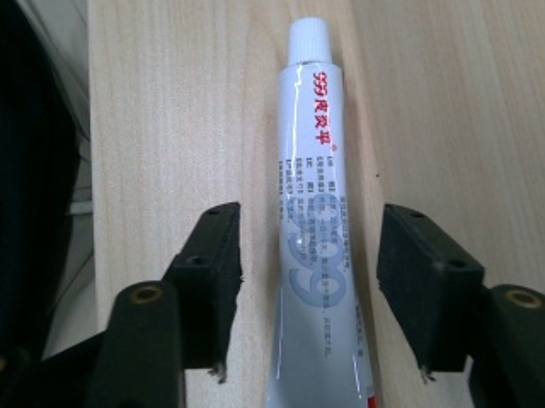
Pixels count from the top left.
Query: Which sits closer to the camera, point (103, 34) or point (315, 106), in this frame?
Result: The nearer one is point (315, 106).
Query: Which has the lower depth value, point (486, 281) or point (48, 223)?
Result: Going with point (486, 281).
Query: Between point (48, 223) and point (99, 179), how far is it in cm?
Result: About 10.2 cm, straight-line.
